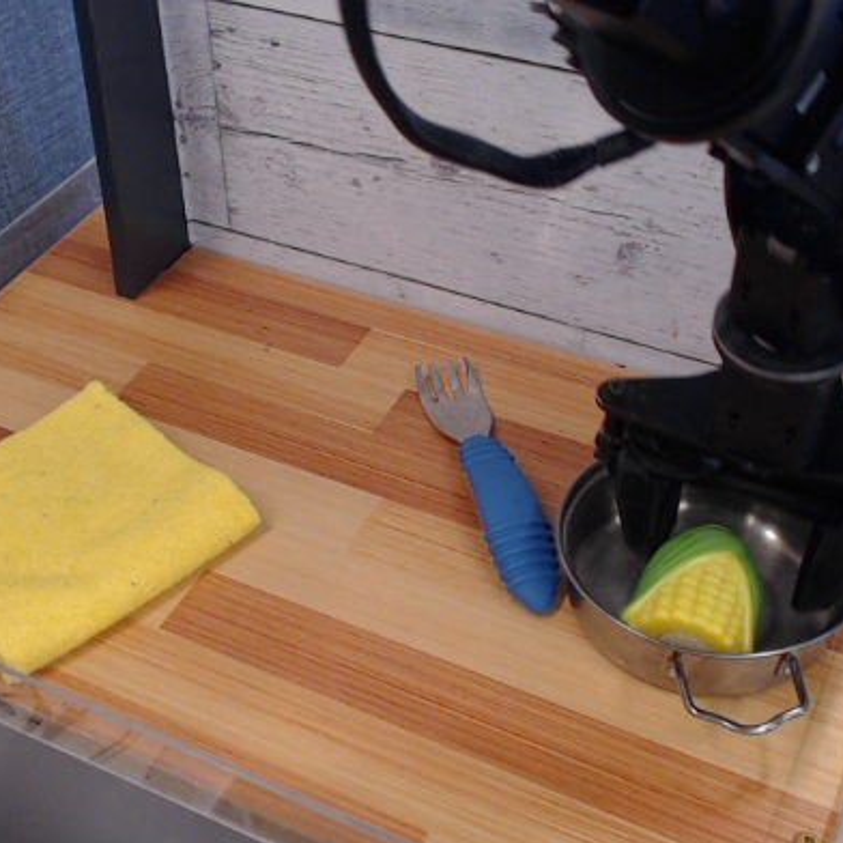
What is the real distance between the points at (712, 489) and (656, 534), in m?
0.030
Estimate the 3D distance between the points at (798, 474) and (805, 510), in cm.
2.4
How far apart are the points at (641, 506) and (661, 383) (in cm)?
4.0
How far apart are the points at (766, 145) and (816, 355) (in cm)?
9.2
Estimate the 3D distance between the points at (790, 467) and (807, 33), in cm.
17.4
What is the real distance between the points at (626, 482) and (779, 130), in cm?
16.4
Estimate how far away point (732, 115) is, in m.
0.237
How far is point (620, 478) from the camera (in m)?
0.414
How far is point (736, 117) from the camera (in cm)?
23.7
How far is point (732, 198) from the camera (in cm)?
33.4
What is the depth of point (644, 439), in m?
0.408
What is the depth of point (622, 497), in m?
0.420
